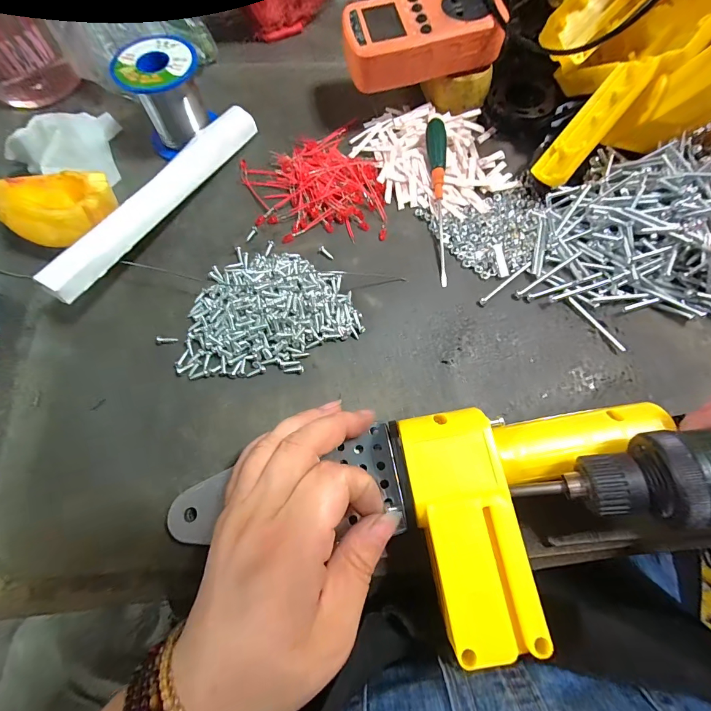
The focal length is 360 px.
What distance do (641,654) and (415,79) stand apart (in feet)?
1.30

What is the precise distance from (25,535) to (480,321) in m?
0.33

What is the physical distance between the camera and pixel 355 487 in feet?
0.56

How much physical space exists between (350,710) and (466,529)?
0.09 m

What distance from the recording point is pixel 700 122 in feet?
0.87

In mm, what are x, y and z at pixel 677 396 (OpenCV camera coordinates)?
(223, 29, 248)

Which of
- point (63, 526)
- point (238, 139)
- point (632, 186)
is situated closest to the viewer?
point (63, 526)

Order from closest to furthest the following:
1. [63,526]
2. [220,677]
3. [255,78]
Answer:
1. [220,677]
2. [63,526]
3. [255,78]

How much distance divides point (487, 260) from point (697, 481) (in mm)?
191

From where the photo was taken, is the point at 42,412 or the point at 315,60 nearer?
the point at 42,412

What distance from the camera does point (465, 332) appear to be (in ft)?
0.87

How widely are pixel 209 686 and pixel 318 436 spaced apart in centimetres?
10.4

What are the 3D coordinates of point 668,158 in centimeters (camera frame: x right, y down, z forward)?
(22.7, -14.3, 25.9)

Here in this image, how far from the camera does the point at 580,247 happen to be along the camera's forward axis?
0.28m

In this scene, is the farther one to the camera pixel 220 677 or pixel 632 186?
pixel 632 186

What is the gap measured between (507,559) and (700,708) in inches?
2.98

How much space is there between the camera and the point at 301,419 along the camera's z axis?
0.20m

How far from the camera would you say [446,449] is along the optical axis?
18.6cm

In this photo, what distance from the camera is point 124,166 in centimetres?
31.9

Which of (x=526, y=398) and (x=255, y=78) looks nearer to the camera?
(x=526, y=398)

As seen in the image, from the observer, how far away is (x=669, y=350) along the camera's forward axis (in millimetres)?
260

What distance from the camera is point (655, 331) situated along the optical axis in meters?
0.27

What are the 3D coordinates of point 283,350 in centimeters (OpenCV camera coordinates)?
(-5.1, -0.4, 25.5)
